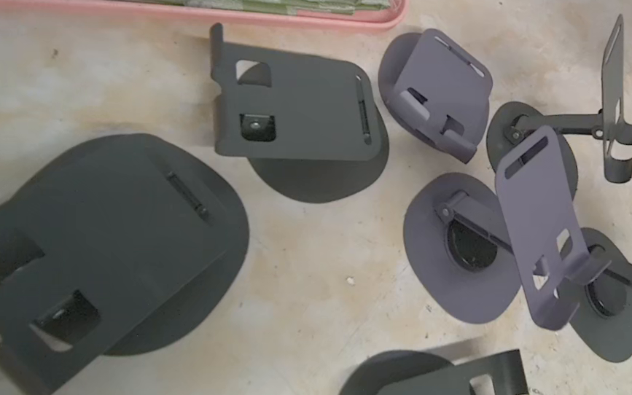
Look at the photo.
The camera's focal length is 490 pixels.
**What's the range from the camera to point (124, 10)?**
It's about 10 in away.

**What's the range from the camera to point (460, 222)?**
It's about 11 in away.

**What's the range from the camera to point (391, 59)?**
It's about 12 in away.

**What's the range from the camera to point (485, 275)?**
It's about 11 in away.

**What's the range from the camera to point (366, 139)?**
It's about 10 in away.

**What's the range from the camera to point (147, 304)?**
It's about 8 in away.

